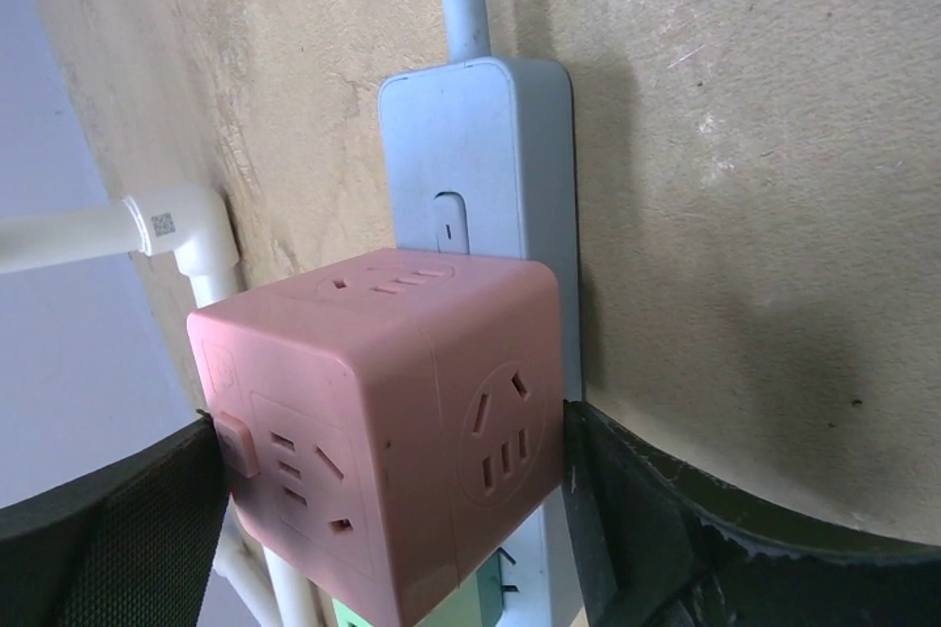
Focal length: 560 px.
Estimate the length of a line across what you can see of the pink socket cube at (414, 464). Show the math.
True size ≈ 7.9 cm
Endpoints: (358, 257), (449, 592)
Size in pixels = √((449 - 358)² + (592 - 257)²) = 347 px
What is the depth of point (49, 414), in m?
0.53
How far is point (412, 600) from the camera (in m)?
0.10
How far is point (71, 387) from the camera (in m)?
0.54
